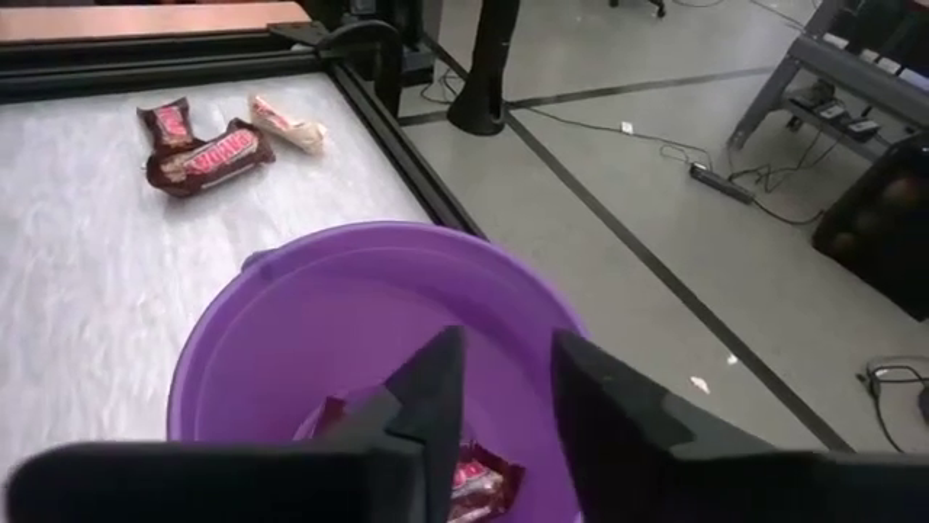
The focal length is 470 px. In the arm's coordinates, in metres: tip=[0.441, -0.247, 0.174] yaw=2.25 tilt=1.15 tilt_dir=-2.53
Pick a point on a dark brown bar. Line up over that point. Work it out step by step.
Dark brown bar: pixel (472, 487)
Going straight down, the gripper lands: below the image
Gap right in the image: about 0.008 m
Gap up in the image: about 0.009 m
Image right, in the arm's axes = (cos(yaw), sin(yaw)) = (cos(2.25), sin(2.25)) = (-0.628, 0.778)
Image up, in the arm's axes = (-sin(yaw), cos(yaw)) = (-0.778, -0.628)
Move = gap right * image right + gap up * image up = 0.008 * (-0.628, 0.778) + 0.009 * (-0.778, -0.628) = (-0.012, 0.001) m
New position = tip + move = (0.441, -0.247) + (-0.012, 0.001) = (0.429, -0.246) m
Distance to move = sqrt((-0.012)^2 + 0.001^2) = 0.012 m
Lined up to begin with (within 0.02 m)? 0.012 < 0.02, so yes
